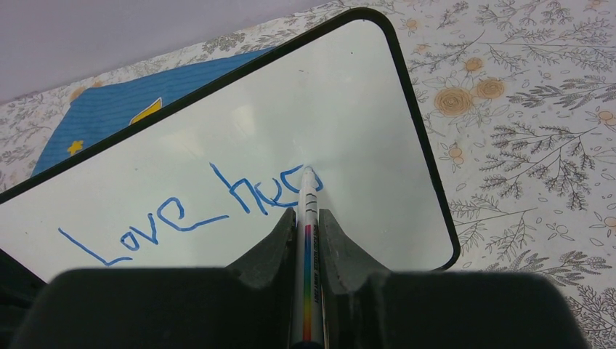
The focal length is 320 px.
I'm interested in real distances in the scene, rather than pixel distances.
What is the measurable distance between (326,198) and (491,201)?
181 millimetres

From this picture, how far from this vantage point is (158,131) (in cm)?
19.1

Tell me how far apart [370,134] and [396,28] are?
0.30 metres

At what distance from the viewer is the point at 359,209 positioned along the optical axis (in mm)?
221

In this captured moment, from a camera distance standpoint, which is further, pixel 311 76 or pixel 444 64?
pixel 444 64

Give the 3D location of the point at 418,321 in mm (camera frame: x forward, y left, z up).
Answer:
(31, -11, -14)

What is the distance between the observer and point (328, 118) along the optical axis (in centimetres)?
19.0

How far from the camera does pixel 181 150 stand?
19.6cm

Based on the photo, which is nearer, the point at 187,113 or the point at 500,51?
the point at 187,113

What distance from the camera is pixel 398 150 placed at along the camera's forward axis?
0.663ft

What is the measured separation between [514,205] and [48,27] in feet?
2.33

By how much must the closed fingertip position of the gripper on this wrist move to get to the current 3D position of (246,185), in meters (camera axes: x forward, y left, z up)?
(0.058, 0.042, 0.014)

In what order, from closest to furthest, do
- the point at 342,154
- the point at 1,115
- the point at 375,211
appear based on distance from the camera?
1. the point at 342,154
2. the point at 375,211
3. the point at 1,115

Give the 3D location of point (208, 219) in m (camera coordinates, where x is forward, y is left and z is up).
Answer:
(0.218, 0.071, -0.029)

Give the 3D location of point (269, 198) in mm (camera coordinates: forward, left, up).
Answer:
(212, 28, -13)

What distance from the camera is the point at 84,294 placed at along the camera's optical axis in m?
0.03

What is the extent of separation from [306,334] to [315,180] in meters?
0.13

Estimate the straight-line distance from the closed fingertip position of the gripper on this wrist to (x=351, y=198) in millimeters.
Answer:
73

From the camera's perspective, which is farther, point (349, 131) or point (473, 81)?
point (473, 81)

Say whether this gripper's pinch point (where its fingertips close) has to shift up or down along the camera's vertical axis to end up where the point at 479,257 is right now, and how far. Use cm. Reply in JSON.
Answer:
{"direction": "down", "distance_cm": 5.3}

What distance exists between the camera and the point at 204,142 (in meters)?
0.19

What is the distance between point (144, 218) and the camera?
8.56 inches

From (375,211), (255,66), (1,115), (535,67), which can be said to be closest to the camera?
(255,66)

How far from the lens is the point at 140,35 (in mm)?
529

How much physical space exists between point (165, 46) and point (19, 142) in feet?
1.09

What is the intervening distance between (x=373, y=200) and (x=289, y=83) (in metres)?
0.10

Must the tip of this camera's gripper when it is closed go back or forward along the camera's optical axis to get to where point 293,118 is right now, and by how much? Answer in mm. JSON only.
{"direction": "forward", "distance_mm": 40}
